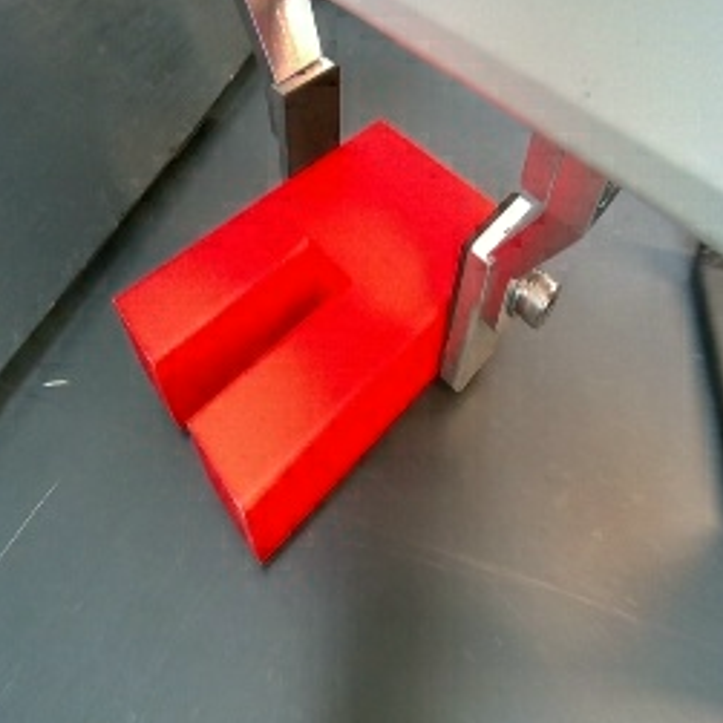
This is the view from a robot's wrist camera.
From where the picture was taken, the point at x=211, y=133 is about 21.0 centimetres away.
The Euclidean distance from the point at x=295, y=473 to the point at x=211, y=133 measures 15.3 centimetres.
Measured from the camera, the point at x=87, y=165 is 16.0 centimetres away.
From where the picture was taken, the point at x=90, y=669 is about 10.1 centimetres away.
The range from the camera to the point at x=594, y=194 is 9.9 centimetres.
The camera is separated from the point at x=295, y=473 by 10.9 centimetres.
